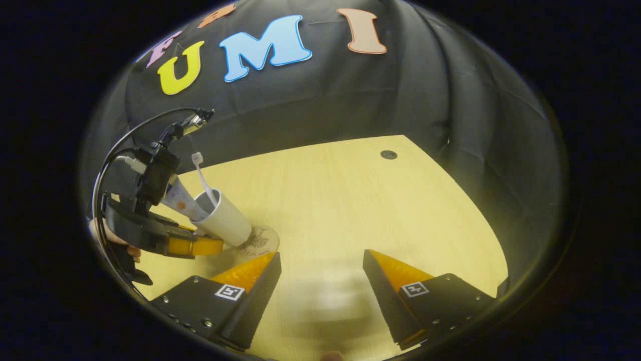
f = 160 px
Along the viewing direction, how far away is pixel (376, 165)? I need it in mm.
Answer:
454
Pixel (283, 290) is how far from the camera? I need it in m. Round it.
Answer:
0.21
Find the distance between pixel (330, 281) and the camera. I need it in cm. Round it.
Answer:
22
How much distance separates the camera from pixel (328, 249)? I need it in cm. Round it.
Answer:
27
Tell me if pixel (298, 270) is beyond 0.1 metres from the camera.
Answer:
yes
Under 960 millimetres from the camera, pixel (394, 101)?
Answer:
yes
